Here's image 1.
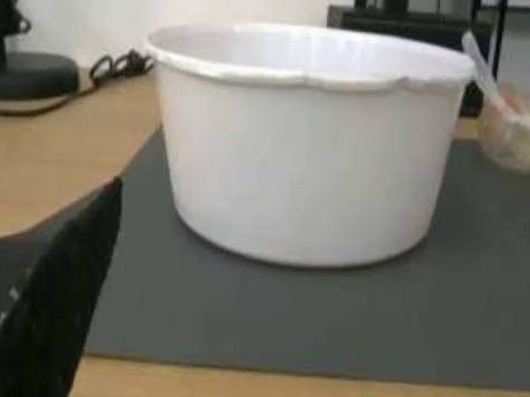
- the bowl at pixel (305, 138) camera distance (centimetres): 31
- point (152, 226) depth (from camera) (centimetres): 39
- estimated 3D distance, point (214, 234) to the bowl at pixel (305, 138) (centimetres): 8
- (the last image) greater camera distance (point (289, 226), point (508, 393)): point (289, 226)
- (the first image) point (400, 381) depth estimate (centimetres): 26
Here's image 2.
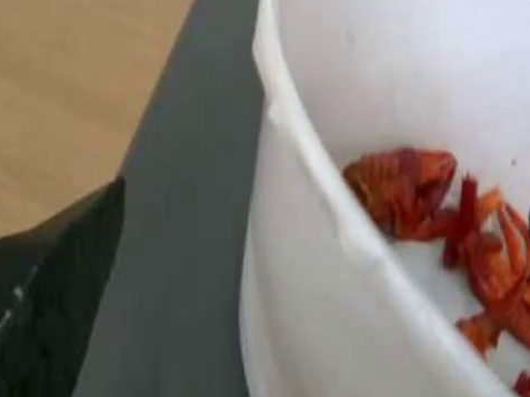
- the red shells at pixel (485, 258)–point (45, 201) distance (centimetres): 19
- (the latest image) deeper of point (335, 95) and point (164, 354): point (335, 95)
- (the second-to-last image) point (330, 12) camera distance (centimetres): 75
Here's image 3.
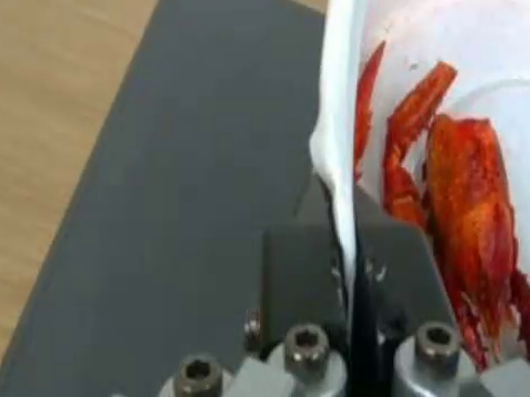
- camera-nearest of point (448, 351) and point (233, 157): point (448, 351)
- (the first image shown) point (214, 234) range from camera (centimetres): 35
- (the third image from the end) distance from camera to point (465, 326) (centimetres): 30
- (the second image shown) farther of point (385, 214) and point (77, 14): point (77, 14)
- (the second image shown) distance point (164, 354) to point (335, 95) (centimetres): 11
